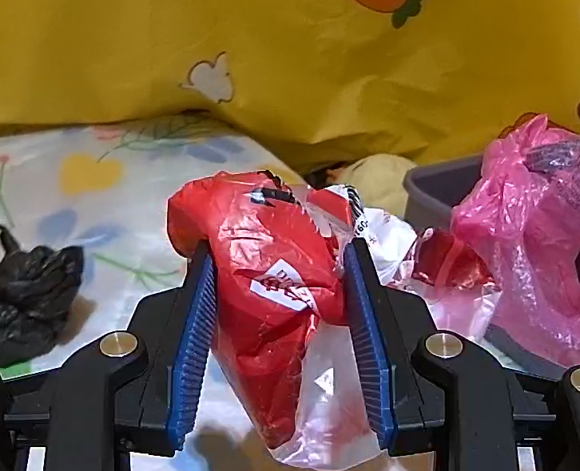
As for the point at (x=101, y=243) and the point at (x=522, y=147), the farther away is the point at (x=101, y=243).
Of the point at (x=423, y=136) and the point at (x=278, y=116), the more remote from the camera is the point at (x=423, y=136).
Between the point at (x=491, y=93) and the point at (x=29, y=256), the one that lies farther from the camera is the point at (x=491, y=93).
The distance from the camera to the point at (x=546, y=227) comes out to 0.14 m.
